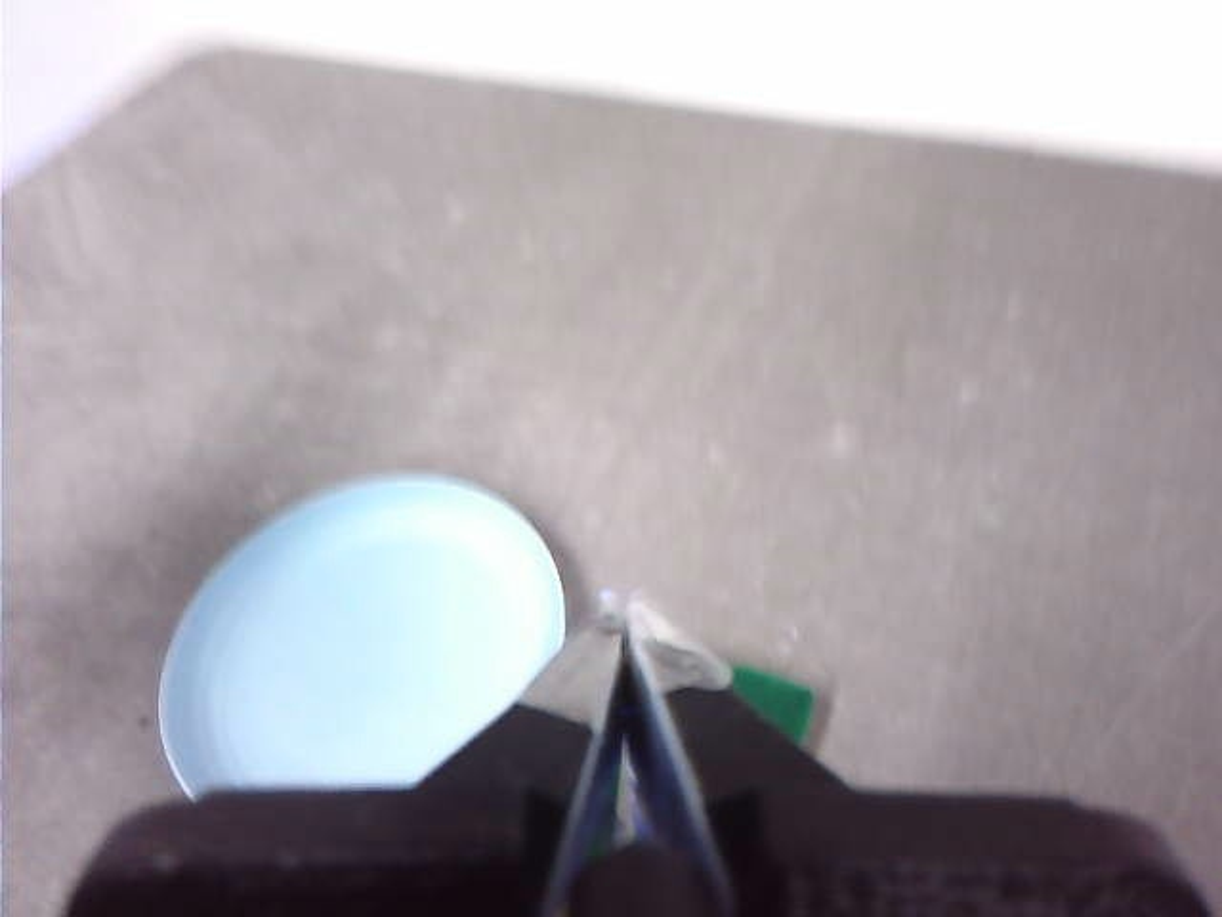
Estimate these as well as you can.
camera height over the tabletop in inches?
The camera is 15.9 in above the tabletop.
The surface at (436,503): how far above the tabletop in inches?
The surface at (436,503) is 0.7 in above the tabletop.
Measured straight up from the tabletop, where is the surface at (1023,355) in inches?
Relative to the tabletop, the height of the surface at (1023,355) is 0.0 in.
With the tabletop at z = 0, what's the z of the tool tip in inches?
To bring its tips level with the tabletop, the hand must descend 11.1 in.
